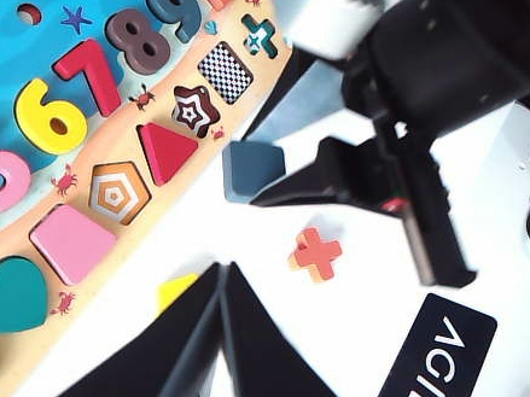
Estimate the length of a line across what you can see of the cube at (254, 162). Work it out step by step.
True span: about 2.6 cm
Edge pixels: (254, 141), (254, 198)
Span in pixels = 198 - 141 = 57 px
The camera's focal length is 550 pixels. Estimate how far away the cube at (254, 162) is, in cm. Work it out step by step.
Distance = focal length * true span / span in pixels = 550 * 2.6 / 57 = 25.1 cm
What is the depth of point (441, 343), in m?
0.41
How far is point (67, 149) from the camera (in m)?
0.29
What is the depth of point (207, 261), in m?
0.33
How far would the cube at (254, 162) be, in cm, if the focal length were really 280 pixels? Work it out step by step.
Distance = focal length * true span / span in pixels = 280 * 2.6 / 57 = 12.8 cm
